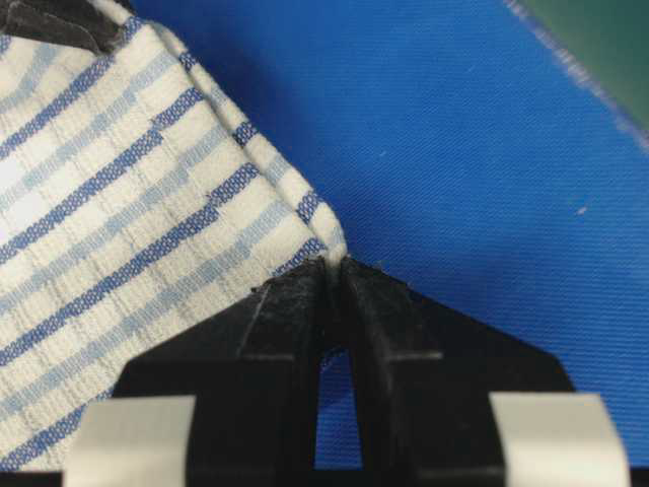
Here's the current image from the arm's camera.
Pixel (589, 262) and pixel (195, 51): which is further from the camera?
Pixel (195, 51)

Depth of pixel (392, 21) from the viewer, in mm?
216 millimetres

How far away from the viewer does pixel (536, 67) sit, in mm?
207 millimetres

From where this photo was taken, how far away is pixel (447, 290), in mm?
191 millimetres

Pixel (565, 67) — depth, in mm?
207 millimetres

